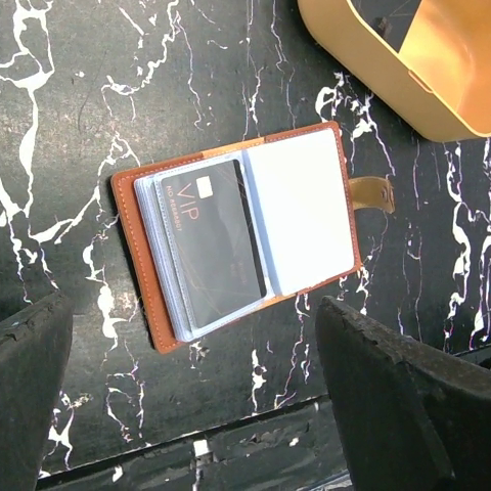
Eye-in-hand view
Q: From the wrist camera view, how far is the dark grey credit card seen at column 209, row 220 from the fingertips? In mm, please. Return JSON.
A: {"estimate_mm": 103}
